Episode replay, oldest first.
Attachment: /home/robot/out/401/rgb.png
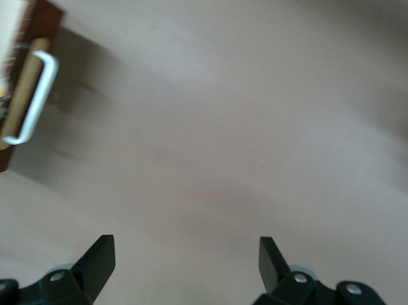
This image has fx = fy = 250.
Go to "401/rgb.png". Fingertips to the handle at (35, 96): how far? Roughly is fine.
about 42 cm

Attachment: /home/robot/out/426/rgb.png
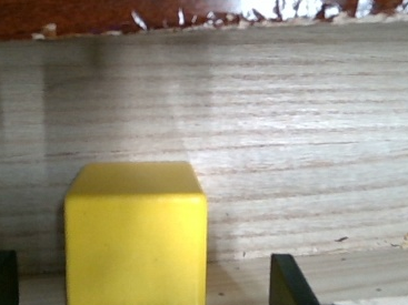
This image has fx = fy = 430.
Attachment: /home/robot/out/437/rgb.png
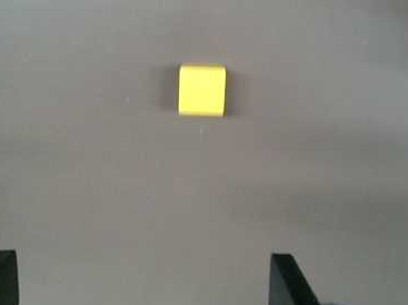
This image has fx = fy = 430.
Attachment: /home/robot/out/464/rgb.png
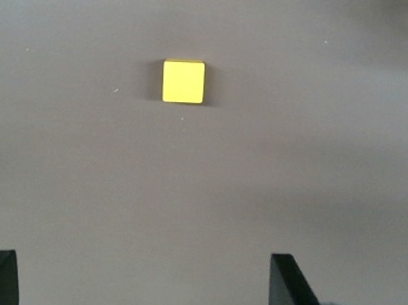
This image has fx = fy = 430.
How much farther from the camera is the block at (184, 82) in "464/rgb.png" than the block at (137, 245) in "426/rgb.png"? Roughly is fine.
38 cm

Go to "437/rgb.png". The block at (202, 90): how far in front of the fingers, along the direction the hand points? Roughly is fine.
about 32 cm

